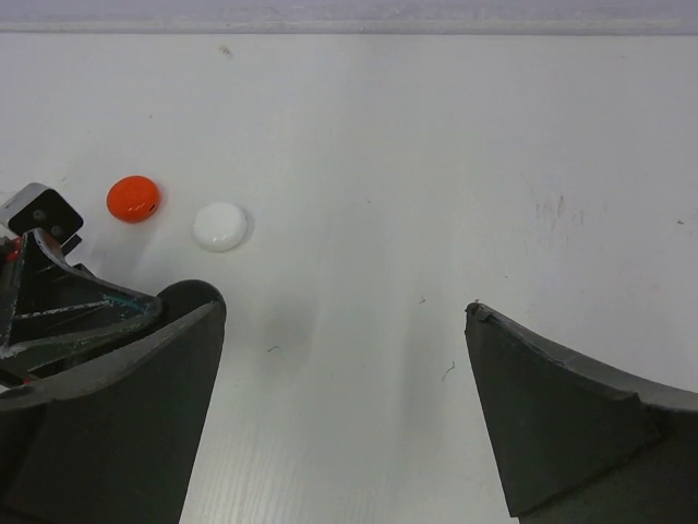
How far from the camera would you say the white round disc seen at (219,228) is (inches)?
14.7
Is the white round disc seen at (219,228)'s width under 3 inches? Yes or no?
Yes.
